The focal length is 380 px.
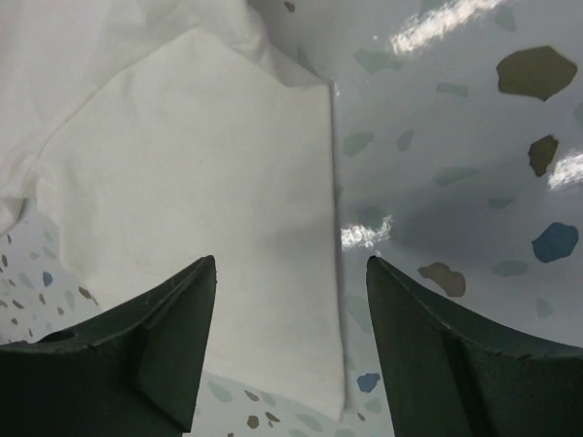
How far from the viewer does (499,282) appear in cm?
14.4

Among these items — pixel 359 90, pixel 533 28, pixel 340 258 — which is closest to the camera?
pixel 533 28

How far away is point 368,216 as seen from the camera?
161mm

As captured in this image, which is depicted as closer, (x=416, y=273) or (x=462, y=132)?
(x=462, y=132)

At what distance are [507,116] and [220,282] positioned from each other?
0.527 ft

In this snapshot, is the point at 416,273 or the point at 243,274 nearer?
the point at 416,273

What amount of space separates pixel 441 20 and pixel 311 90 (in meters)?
0.052

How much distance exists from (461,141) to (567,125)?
0.102 feet

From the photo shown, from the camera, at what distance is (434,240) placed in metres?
0.151

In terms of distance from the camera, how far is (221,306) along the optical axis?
223 millimetres

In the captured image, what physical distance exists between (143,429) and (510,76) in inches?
5.57

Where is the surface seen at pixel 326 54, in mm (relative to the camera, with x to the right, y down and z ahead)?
(13, -63, 146)

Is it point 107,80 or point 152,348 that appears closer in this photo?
point 152,348

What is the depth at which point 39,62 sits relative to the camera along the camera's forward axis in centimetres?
22.6

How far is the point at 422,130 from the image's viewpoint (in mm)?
139

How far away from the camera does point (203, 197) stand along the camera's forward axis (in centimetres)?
20.1

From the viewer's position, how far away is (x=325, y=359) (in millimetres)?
199

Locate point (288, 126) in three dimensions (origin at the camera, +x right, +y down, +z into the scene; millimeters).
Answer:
(-1, -39, 164)

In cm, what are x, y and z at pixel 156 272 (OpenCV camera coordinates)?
(-8.5, 3.4, 24.1)

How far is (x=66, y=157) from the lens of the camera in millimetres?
244

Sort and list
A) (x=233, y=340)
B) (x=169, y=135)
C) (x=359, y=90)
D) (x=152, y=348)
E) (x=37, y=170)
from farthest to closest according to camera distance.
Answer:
(x=37, y=170) → (x=233, y=340) → (x=169, y=135) → (x=359, y=90) → (x=152, y=348)

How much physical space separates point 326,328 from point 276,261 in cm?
4.2

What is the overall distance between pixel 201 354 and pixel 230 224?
8.4 cm
